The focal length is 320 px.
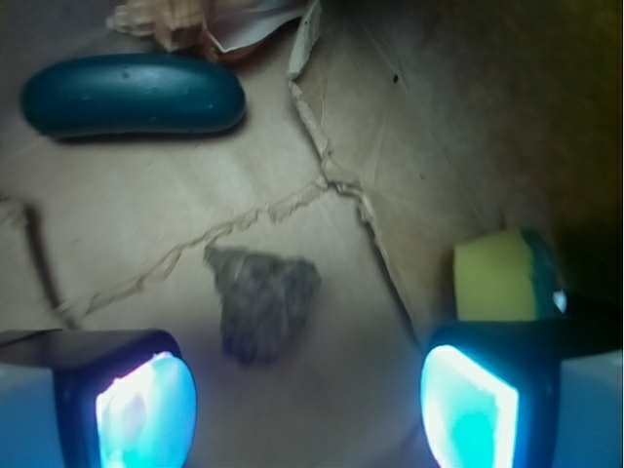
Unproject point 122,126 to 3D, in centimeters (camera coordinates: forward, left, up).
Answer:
(10.2, 5.7, 3.7)

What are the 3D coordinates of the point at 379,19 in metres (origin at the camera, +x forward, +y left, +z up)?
(0.130, -0.035, 0.092)

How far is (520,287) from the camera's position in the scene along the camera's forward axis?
3.67 inches

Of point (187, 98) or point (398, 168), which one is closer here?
point (187, 98)

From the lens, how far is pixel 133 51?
10.7 cm

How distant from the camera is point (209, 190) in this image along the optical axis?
0.381 ft

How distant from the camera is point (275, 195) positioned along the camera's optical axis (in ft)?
0.396

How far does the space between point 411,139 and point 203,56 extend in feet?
0.291

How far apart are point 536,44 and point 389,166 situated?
0.213ft

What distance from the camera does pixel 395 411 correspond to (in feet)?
0.408

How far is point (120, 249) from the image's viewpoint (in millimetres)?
108

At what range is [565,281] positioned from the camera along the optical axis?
0.115 meters

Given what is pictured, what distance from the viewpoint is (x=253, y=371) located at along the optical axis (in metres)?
0.114

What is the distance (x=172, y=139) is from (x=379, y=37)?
9.6cm

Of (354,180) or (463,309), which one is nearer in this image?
(463,309)

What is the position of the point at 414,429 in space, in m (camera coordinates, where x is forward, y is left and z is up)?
(0.126, -0.048, -0.077)

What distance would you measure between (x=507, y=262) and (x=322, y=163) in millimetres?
72

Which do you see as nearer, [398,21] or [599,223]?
[599,223]

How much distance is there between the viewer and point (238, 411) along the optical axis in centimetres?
11.2

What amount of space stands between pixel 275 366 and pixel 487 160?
4.78 inches

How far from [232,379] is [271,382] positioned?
14 millimetres
